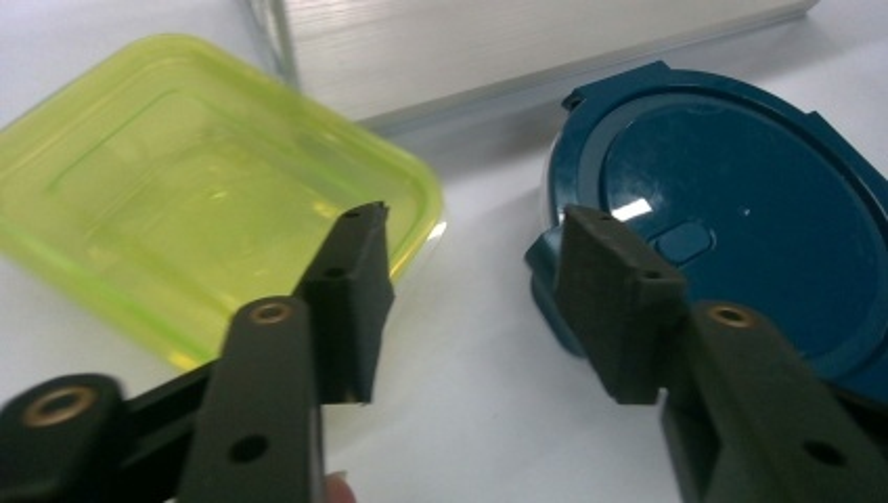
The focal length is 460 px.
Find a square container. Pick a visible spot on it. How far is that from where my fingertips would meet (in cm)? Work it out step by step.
Where the fingertips would meet: pixel (464, 232), depth ≈ 10.8 cm
Square container: pixel (197, 198), depth ≈ 21.5 cm
Ahead = object depth - fingertip depth = 21.5 - 10.8 = 10.7 cm
Right of the fingertips ≈ -12.2 cm
Down from the fingertips ≈ -2.1 cm
Total distance = sqrt(ahead^2 + right^2 + down^2) = sqrt(10.7^2 + (-12.2)^2 + (-2.1)^2) = 16.4 cm
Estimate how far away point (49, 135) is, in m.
0.169
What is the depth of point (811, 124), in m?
0.197
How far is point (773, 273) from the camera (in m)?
0.163
